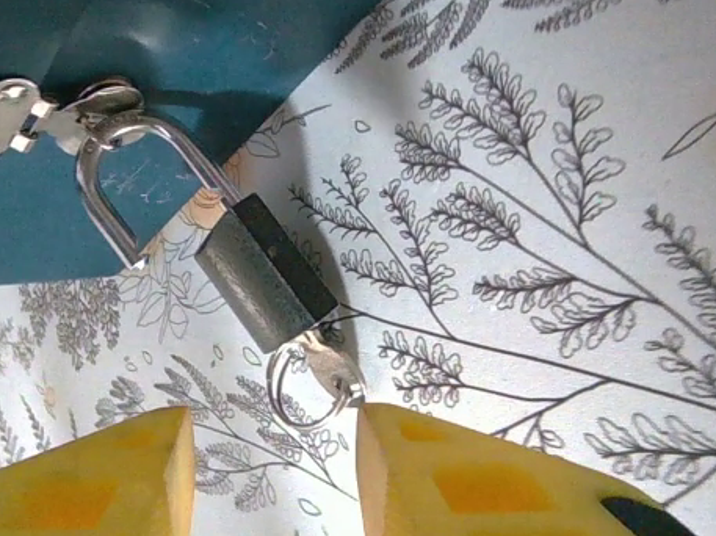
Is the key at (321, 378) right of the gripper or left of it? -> Right
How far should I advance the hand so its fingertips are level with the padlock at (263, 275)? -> 37 mm
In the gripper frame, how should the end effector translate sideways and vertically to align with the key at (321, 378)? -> 11 mm to the right and 22 mm down
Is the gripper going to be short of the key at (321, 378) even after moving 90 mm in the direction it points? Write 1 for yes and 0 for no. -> 0
